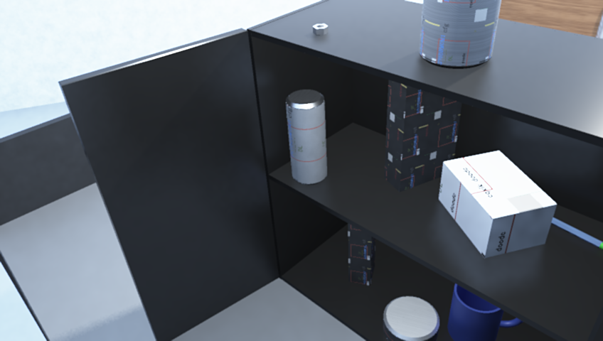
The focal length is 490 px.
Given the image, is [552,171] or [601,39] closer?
[601,39]

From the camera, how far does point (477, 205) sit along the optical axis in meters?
0.583

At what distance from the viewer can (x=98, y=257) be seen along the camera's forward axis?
972 mm

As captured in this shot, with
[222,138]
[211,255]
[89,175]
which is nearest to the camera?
[222,138]

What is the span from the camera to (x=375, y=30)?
598 mm

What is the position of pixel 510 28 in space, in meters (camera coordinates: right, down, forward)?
(0.244, -0.166, 0.577)

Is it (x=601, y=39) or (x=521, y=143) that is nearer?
(x=601, y=39)

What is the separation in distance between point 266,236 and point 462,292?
32.5 centimetres

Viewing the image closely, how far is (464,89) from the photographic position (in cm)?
46.0

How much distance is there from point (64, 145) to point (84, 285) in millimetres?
348

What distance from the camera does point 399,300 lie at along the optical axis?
787 mm

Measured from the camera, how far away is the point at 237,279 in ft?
2.722

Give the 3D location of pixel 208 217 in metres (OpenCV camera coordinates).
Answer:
(-0.138, 0.069, 0.730)

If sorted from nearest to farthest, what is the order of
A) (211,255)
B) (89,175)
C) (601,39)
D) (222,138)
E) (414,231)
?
(601,39), (414,231), (222,138), (211,255), (89,175)

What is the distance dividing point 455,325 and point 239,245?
355 mm

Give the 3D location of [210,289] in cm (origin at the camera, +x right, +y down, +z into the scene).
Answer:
(-14.8, 19.4, 80.2)

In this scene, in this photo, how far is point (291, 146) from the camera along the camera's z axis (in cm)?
70.3

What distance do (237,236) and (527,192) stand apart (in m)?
0.428

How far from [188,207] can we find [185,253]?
0.082 m

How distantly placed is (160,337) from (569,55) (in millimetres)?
687

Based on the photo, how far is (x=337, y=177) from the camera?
0.742 m

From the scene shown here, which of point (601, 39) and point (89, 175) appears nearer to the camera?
point (601, 39)

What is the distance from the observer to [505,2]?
174.2cm
